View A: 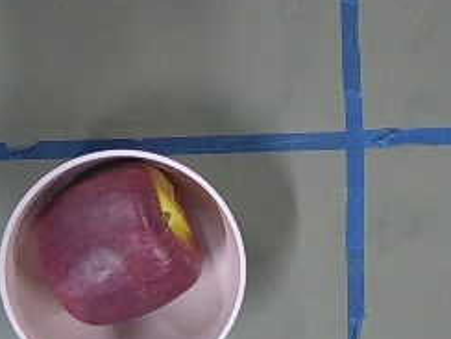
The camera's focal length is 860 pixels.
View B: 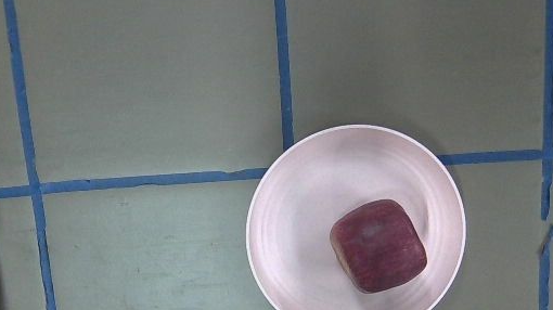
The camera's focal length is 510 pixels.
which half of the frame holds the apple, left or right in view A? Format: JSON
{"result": "left"}
